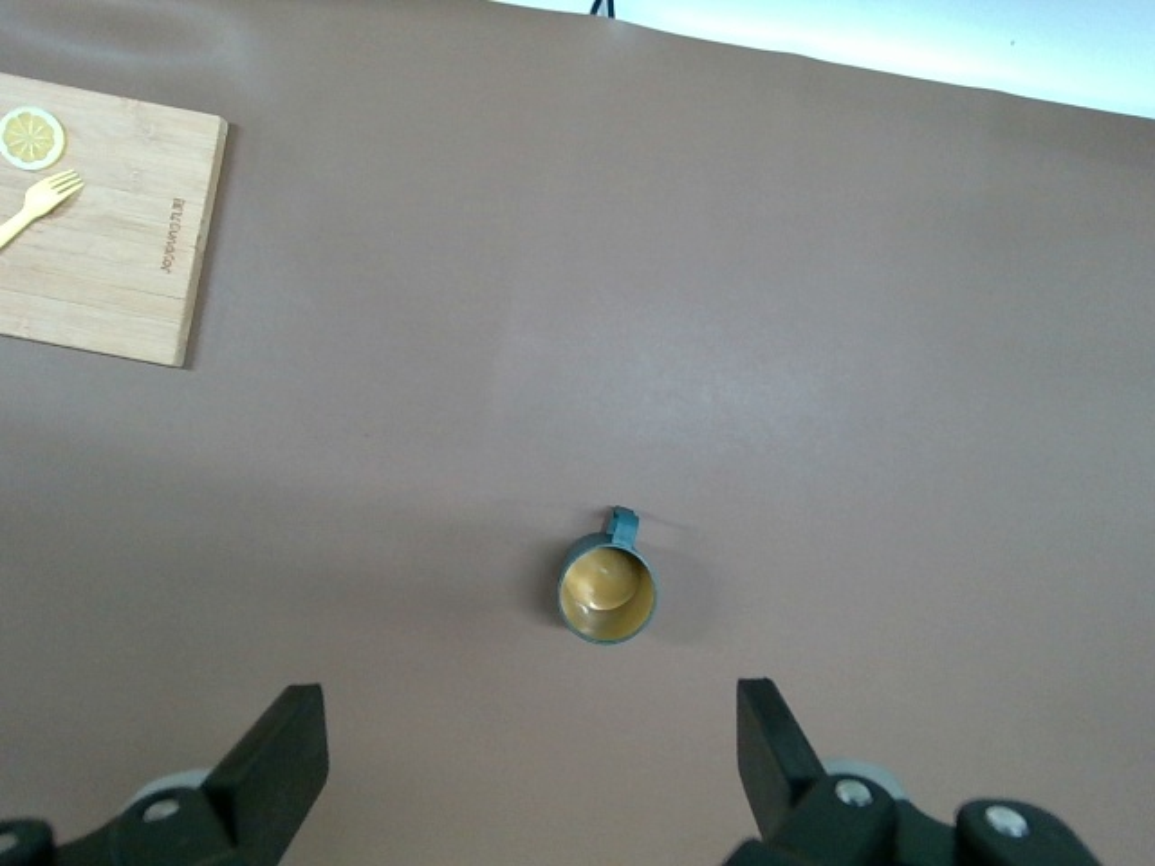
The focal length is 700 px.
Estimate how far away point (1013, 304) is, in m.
0.66
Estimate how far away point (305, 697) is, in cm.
14.9
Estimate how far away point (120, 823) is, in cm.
10.2
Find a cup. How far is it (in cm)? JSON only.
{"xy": [609, 592], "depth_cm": 65.4}
